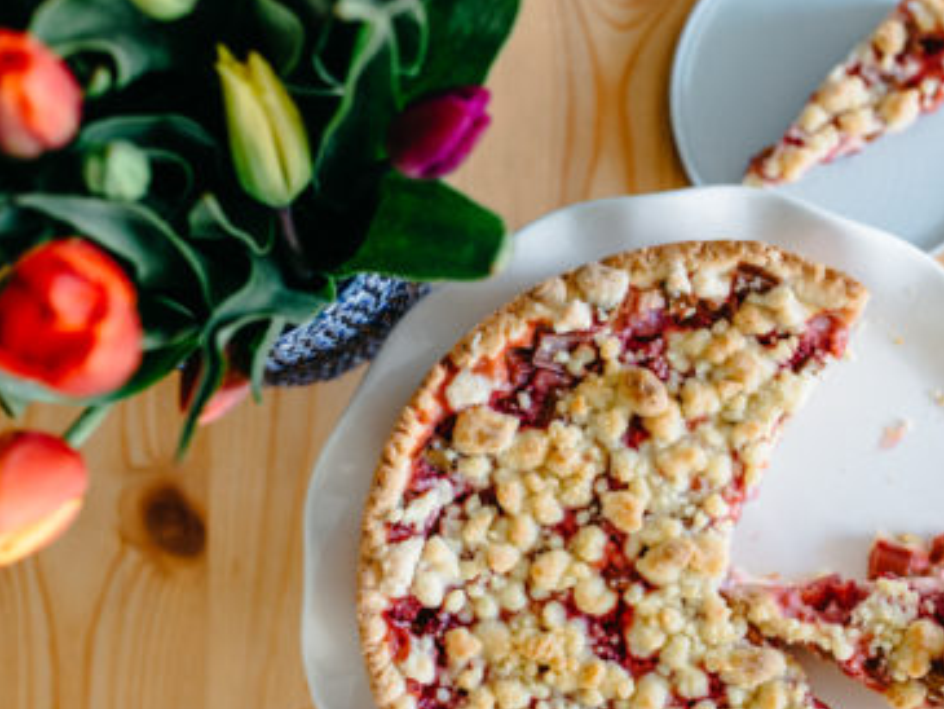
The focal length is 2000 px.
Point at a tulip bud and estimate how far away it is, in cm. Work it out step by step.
Location: (265, 130)
Opposite edges: (221, 45), (288, 203)
Size in the image = √((288 - 221)² + (203 - 45)²) = 172 px
Real size ≈ 5.0 cm
Distance = focal length × real size / size in the image = 2000 × 5.0 / 172 = 58.1 cm
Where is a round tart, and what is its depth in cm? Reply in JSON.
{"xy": [624, 604], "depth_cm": 80.9}
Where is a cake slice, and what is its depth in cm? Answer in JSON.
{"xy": [922, 635], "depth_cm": 80.0}
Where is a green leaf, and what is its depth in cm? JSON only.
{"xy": [368, 81], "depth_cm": 60.8}
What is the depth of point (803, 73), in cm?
86.4
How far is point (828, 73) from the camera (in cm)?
86.3
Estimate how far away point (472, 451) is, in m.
0.794
